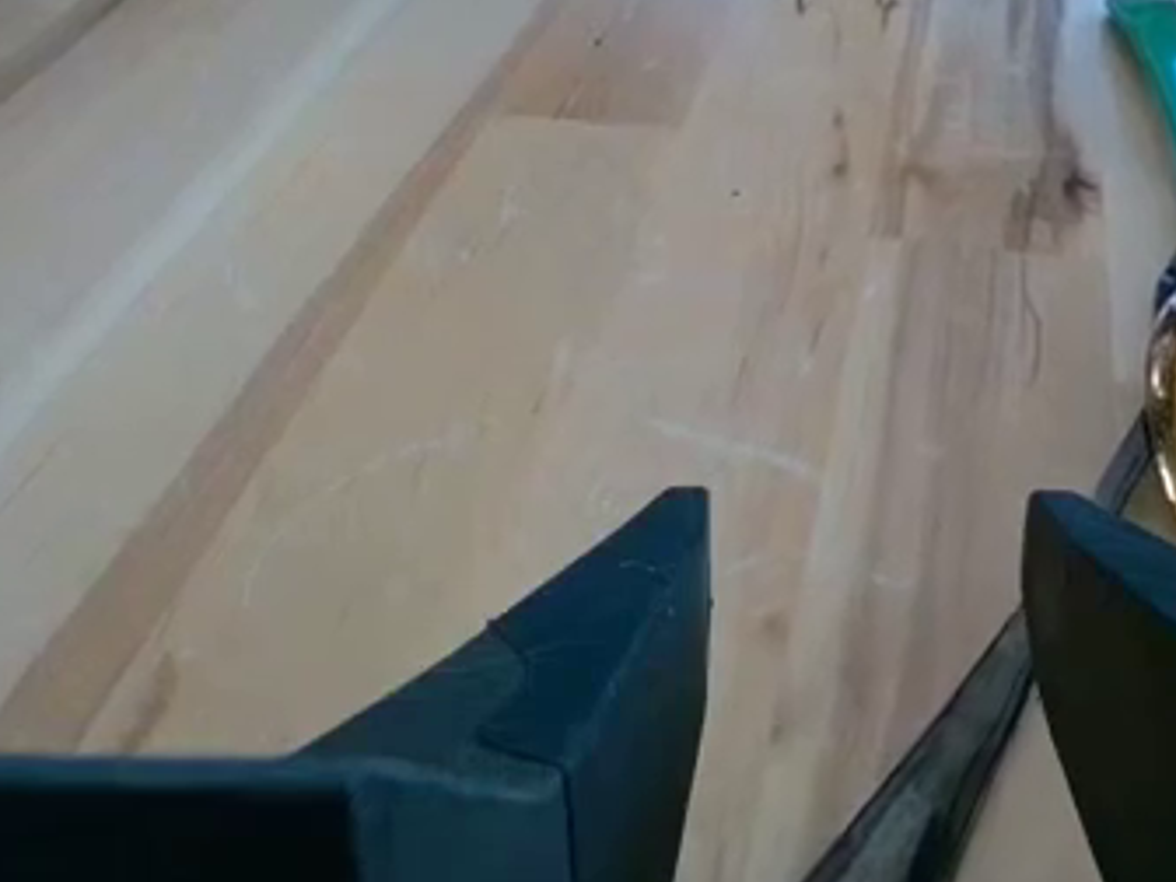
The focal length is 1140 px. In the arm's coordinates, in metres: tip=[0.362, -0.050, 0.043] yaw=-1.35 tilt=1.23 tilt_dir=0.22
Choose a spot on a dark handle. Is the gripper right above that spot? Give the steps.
Dark handle: at (915, 782)
Spot straight below the gripper: (830, 792)
Offset right in the image: about 0.010 m
Offset up in the image: about 0.001 m
Image right, in the arm's axes = (cos(yaw), sin(yaw)) = (cos(-1.35), sin(-1.35)) = (0.219, -0.976)
Image up, in the arm's axes = (-sin(yaw), cos(yaw)) = (0.976, 0.219)
Move = offset right * image right + offset up * image up = 0.010 * (0.219, -0.976) + 0.001 * (0.976, 0.219) = (0.003, -0.010) m
Goal = tip + move = (0.362, -0.050) + (0.003, -0.010) = (0.365, -0.060) m
Length of the move = sqrt(0.003^2 + (-0.010)^2) = 0.010 m
Lined up (within 0.02 m)? 0.010 < 0.02, so yes
